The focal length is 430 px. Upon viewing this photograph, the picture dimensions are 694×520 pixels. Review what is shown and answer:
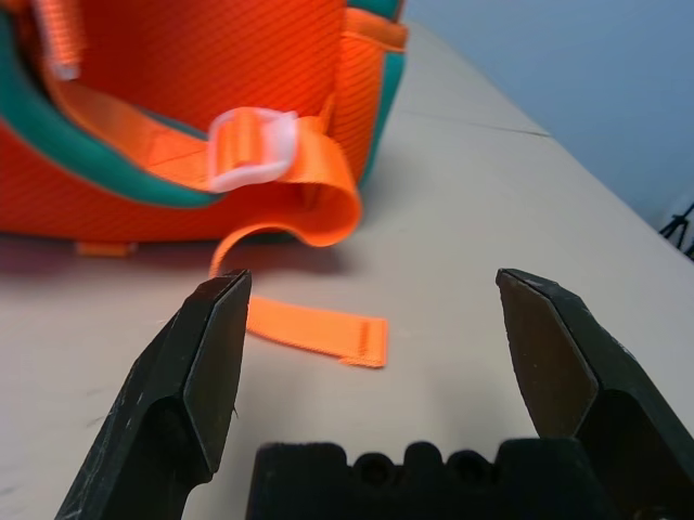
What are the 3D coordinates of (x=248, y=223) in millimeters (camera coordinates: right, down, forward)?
(-41, -16, 190)

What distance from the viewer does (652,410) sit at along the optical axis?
0.07 meters

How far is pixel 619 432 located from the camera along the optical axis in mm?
75

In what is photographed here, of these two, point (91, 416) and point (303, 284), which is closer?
point (91, 416)

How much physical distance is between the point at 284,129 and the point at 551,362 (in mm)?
118

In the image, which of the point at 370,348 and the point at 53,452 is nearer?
the point at 53,452

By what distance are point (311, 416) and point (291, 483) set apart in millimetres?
104

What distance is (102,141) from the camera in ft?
0.45

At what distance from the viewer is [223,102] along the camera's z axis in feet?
0.56

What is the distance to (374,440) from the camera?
0.511 ft

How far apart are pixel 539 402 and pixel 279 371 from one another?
101 mm

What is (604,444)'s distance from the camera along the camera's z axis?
78mm

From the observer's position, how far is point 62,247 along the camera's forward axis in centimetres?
19.6

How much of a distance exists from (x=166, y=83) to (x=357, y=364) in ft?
0.44

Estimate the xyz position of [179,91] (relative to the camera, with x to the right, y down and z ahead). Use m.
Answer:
(-0.061, -0.064, 0.161)

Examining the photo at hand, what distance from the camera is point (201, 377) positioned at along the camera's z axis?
8.1cm

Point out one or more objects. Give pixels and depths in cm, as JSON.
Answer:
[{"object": "strap", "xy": [316, 328], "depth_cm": 18.8}]
